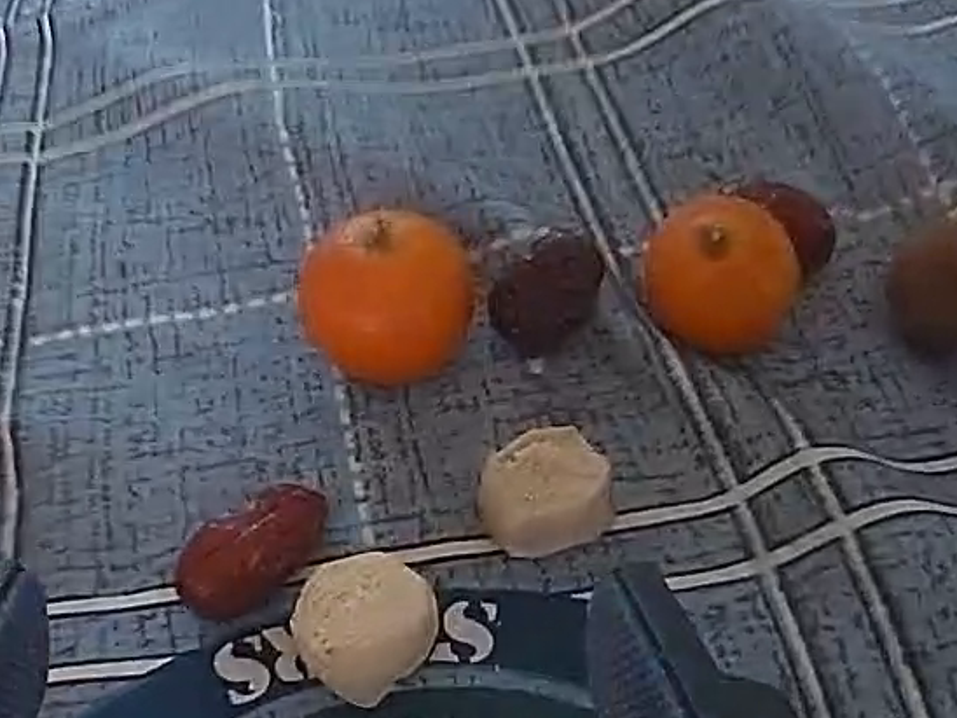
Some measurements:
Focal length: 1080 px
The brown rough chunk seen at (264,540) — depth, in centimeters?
about 19 cm
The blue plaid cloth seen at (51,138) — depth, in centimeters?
about 30 cm
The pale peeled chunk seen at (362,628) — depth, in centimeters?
about 17 cm
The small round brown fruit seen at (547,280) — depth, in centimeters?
about 21 cm
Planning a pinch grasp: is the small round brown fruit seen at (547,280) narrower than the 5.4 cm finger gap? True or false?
true
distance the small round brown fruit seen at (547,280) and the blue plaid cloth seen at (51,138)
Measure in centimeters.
about 15 cm
